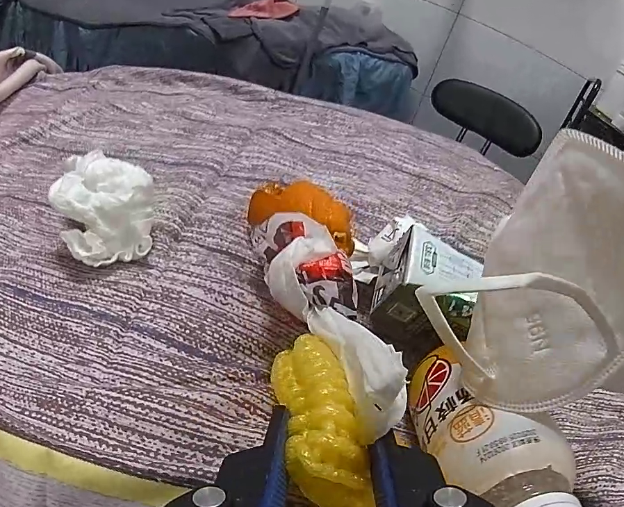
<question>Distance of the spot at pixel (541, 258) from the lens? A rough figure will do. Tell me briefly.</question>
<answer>The depth of the spot at pixel (541, 258) is 14 cm.</answer>
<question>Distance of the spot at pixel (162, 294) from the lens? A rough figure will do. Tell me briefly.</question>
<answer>The depth of the spot at pixel (162, 294) is 21 cm.</answer>
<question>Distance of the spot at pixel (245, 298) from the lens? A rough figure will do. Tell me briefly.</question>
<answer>The depth of the spot at pixel (245, 298) is 22 cm.</answer>
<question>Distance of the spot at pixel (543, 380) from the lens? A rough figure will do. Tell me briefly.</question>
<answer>The depth of the spot at pixel (543, 380) is 15 cm.</answer>
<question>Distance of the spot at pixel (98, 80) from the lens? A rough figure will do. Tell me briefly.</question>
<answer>The depth of the spot at pixel (98, 80) is 47 cm.</answer>
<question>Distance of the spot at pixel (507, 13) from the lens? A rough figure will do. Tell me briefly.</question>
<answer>The depth of the spot at pixel (507, 13) is 102 cm.</answer>
